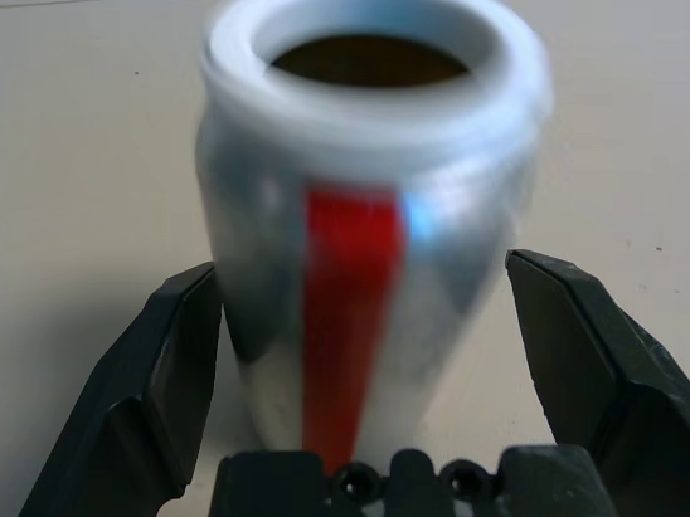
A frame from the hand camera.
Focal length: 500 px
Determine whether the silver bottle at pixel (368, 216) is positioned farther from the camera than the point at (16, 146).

No

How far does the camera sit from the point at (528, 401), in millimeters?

160

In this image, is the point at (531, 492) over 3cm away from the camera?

Yes

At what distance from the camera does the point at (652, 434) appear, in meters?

0.08

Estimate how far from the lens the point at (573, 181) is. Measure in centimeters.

23

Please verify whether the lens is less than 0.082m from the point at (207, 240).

No

